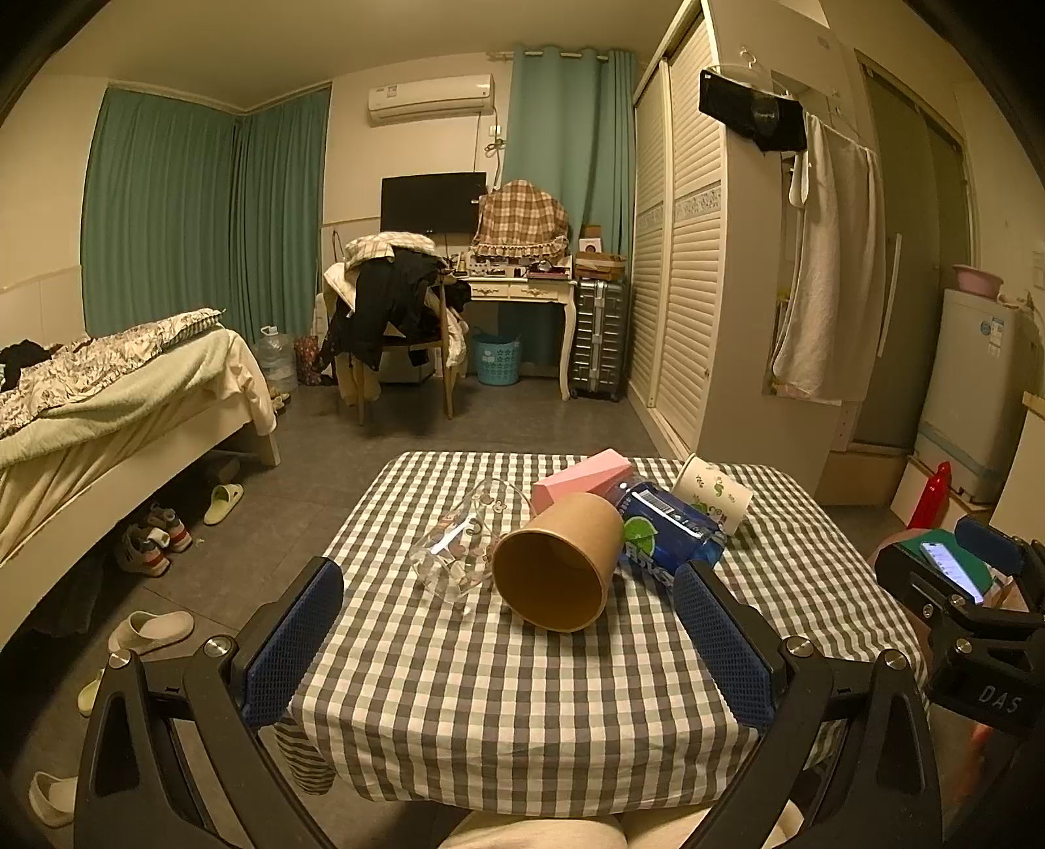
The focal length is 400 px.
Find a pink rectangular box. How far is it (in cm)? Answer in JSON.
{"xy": [582, 480], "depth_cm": 38.2}
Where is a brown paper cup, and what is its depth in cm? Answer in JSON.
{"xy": [562, 569], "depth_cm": 32.6}
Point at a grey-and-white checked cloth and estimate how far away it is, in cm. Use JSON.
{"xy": [523, 706], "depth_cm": 21.7}
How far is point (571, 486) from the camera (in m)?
0.378
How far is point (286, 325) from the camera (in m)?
2.802
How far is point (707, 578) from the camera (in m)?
0.093
